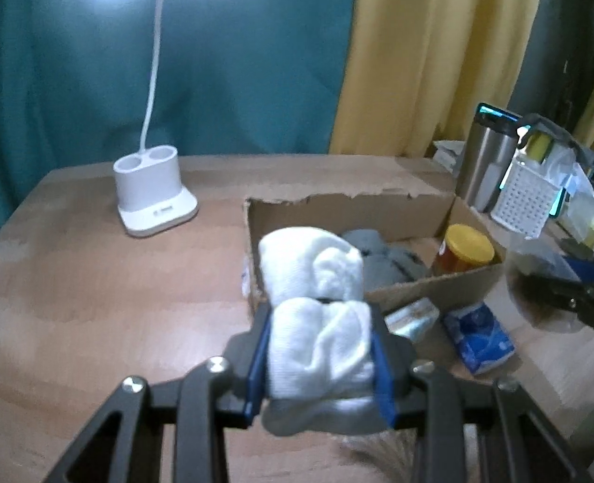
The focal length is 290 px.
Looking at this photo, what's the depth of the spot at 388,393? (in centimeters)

7.1

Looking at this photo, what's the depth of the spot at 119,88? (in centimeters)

37.3

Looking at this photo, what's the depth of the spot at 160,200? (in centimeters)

34.9

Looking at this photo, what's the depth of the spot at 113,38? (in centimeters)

30.6

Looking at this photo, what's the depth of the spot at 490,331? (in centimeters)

22.1

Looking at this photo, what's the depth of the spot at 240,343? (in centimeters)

9.1

